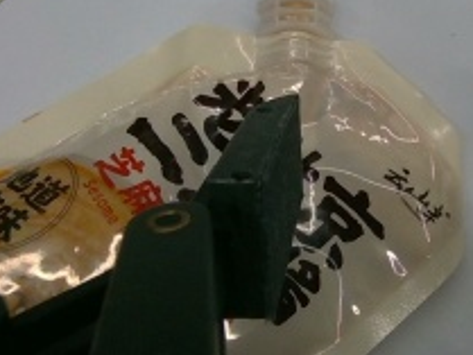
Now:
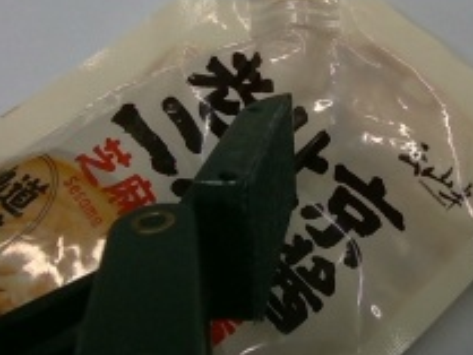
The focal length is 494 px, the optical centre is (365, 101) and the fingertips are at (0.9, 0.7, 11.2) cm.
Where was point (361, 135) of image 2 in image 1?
[350, 156]
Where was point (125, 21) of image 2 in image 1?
[139, 43]
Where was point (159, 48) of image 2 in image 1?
[171, 69]
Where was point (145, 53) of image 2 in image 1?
[158, 73]
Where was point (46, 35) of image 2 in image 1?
[62, 49]
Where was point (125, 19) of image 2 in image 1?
[139, 41]
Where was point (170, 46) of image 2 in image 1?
[181, 68]
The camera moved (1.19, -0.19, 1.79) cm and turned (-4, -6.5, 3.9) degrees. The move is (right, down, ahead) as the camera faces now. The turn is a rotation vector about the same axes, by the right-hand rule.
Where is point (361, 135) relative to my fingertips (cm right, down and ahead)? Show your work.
Match in image 1: (350, 156)
Lens distortion: small
Corrected for the turn = (350, 156) rotated by (4, 6.5, -3.9) degrees = (409, 120)
Disparity in x = 409 − 361 = 48 px
Pixels from centre = 409 − 365 = 44 px
Depth = (focal length × move right − pixels from centre × move ahead) ÷ disparity = (494 × 1.19 − 44 × 1.79) ÷ 48 = (587.86 − 78.76) ÷ 48 = 509.1 ÷ 48 = 10.6 cm
Right of the camera = (x − centre x) × depth ÷ focal length = (361 − 365) × 10.6 ÷ 494 = -0.1 cm
Down from the camera = (y − centre y) × depth ÷ focal length = (135 − 101) × 10.6 ÷ 494 = 0.7 cm
Offset = (right, down, depth) − fingertips = (-0.1, 0.7, 10.6) − (0.9, 0.7, 11.2) = (-1.0, 0.0, -0.6) cm
Between the fingers? yes
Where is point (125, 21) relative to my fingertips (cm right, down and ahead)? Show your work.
Match in image 1: (139, 43)
Lens distortion: small
Corrected for the turn = (139, 43) rotated by (4, 6.5, -3.9) degrees = (198, 24)
Disparity in x = 198 − 125 = 73 px
Pixels from centre = 198 − 365 = -167 px
Depth = (focal length × move right − pixels from centre × move ahead) ÷ disparity = (494 × 1.19 − (-167) × 1.79) ÷ 73 = (587.86 − (-298.93)) ÷ 73 = 886.79 ÷ 73 = 12.1 cm
Right of the camera = (x − centre x) × depth ÷ focal length = (125 − 365) × 12.1 ÷ 494 = -5.9 cm
Down from the camera = (y − centre y) × depth ÷ focal length = (21 − 101) × 12.1 ÷ 494 = -2.0 cm
Offset = (right, down, depth) − fingertips = (-5.9, -2.0, 12.1) − (0.9, 0.7, 11.2) = (-6.8, -2.7, 0.9) cm
Between the fingers? no
